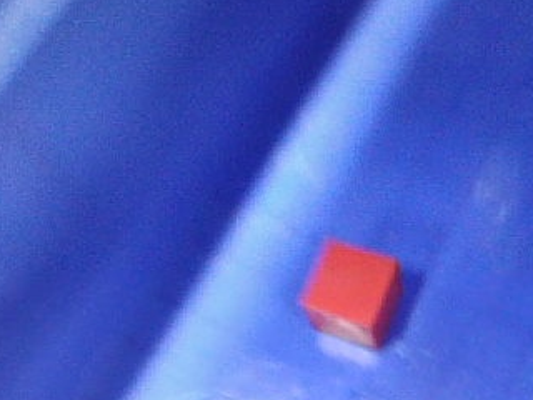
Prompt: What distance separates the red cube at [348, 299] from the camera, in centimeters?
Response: 37.2cm

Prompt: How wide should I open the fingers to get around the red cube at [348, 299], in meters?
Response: 0.042m

